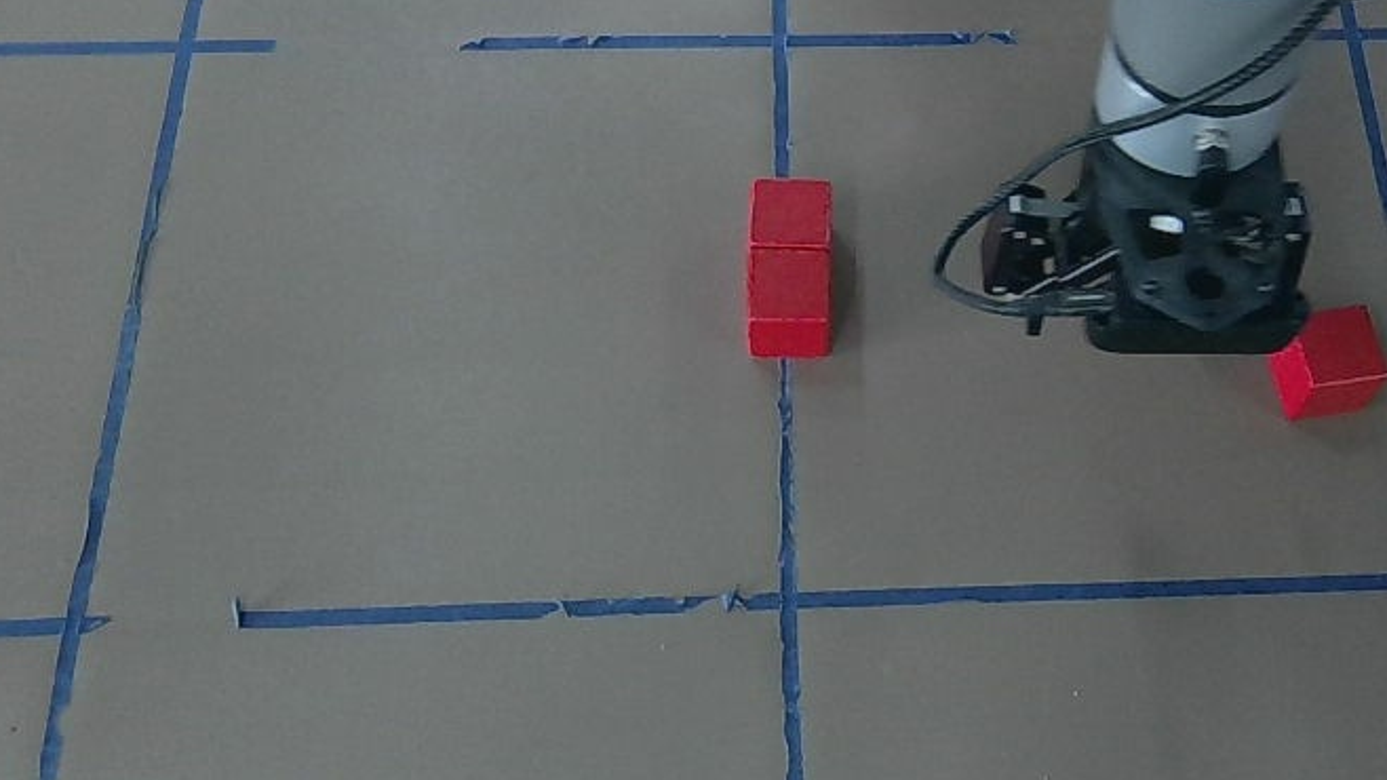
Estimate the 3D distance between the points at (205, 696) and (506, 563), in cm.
17.5
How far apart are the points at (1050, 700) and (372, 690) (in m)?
0.378
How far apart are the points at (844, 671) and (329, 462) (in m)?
0.328
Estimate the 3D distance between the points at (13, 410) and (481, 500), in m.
0.286
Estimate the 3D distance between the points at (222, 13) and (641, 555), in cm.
48.7
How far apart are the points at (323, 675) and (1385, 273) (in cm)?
69.3
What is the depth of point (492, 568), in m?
0.839
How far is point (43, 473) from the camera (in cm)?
84.8
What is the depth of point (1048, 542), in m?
0.855
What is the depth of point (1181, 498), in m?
0.875
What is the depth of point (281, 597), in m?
0.823
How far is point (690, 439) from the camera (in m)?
0.876
